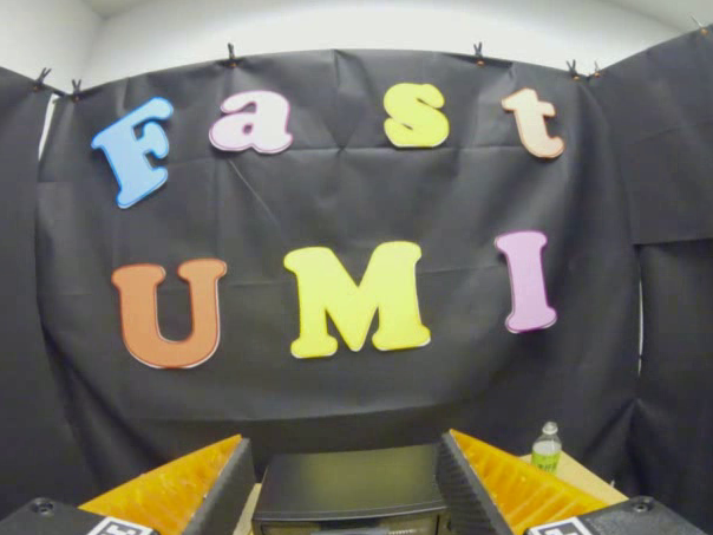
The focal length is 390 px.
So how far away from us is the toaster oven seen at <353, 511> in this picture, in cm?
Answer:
roughly 43.4 centimetres
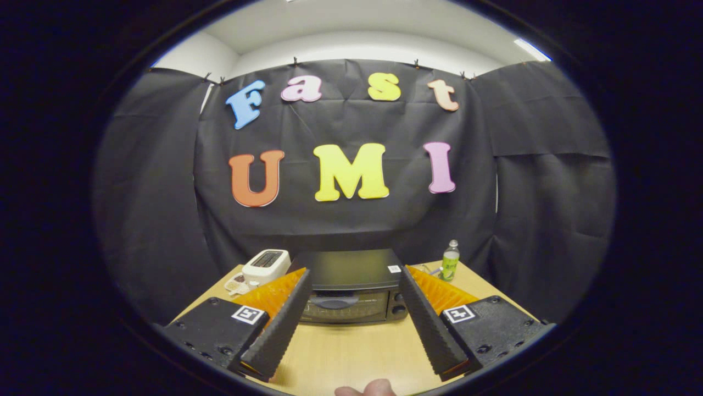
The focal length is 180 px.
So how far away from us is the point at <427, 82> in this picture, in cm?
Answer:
roughly 82.1 centimetres
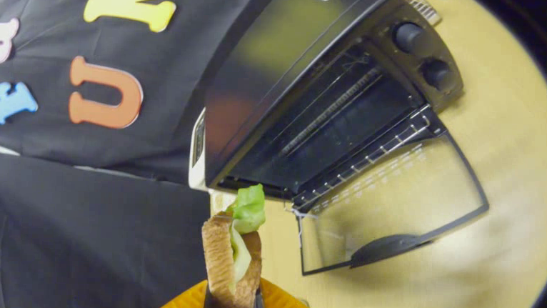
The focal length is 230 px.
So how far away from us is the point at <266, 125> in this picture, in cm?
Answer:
roughly 22.5 centimetres
